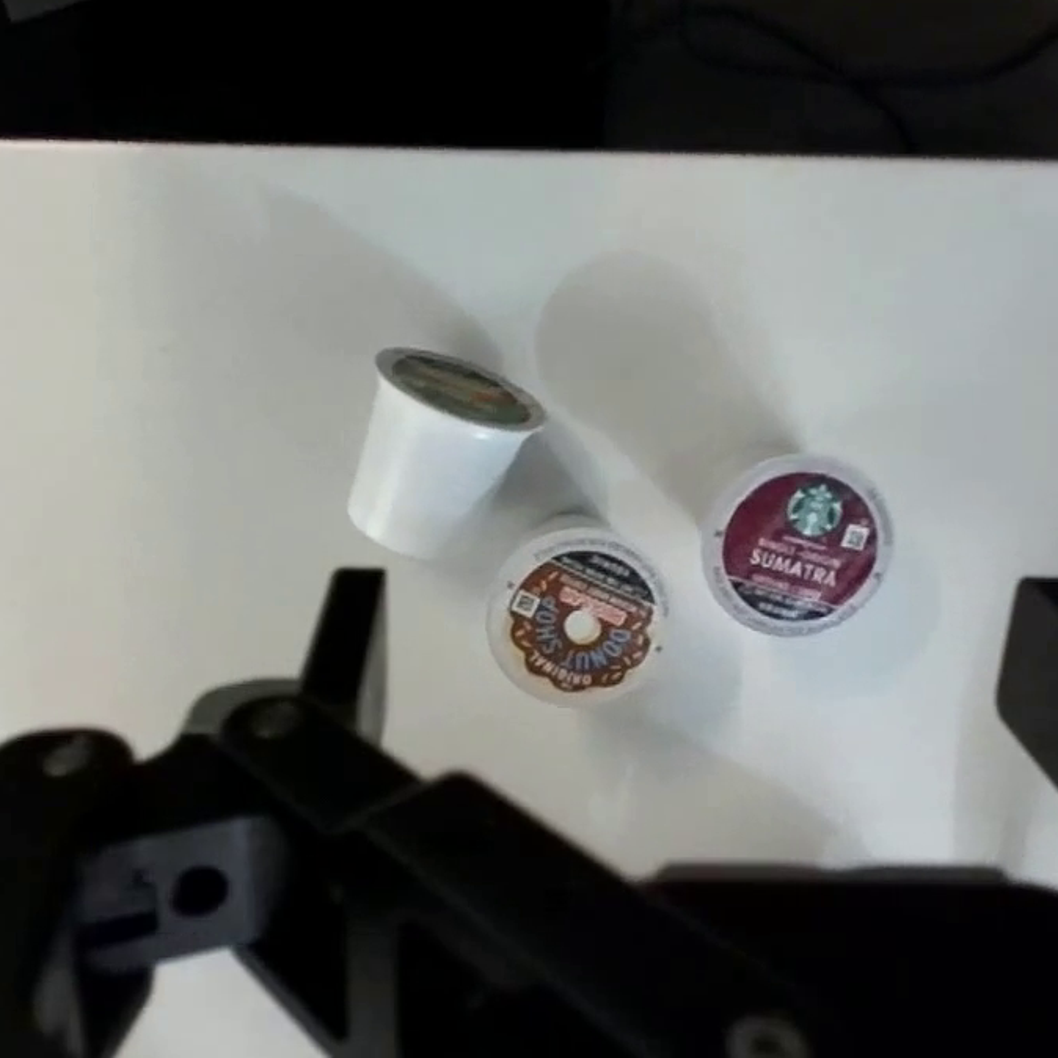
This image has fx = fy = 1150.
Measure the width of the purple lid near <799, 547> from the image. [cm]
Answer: Best guess: 5.1cm.
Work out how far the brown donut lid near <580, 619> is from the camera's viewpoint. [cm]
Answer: Looks like 31.7cm.
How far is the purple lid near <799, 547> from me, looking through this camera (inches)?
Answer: About 12.2in.
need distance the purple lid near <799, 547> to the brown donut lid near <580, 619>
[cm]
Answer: Estimated: 6.2cm.
